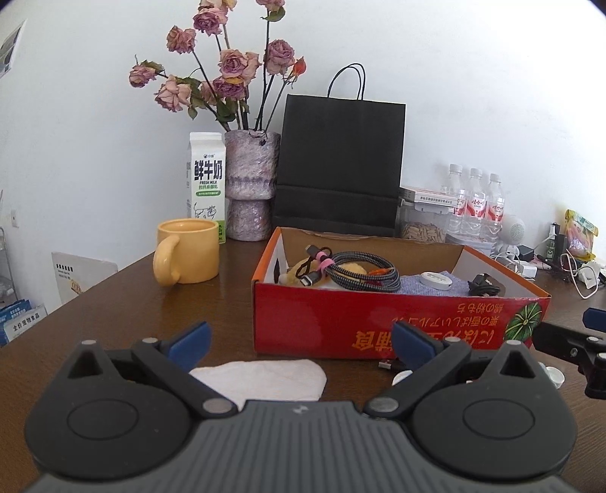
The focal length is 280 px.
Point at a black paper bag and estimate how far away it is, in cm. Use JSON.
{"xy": [341, 163], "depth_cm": 55.3}
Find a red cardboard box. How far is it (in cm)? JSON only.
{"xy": [379, 322], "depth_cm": 22.8}
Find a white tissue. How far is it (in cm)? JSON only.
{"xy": [265, 379], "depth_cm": 19.9}
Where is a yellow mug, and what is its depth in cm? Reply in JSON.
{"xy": [189, 256], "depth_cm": 36.8}
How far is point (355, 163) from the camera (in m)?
0.55
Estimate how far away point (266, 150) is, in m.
0.56
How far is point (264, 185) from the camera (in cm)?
58.0
